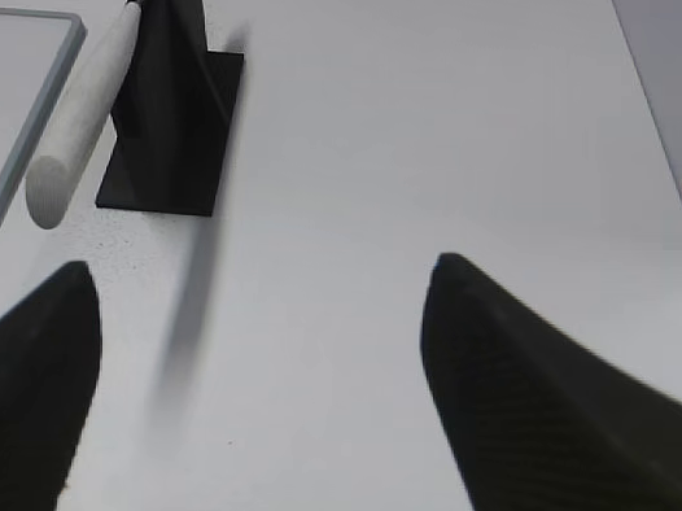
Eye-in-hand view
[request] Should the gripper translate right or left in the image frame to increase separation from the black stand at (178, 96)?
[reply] right
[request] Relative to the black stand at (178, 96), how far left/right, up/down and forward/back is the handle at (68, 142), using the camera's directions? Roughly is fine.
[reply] 1 in to the left; 1 in down; 6 in back
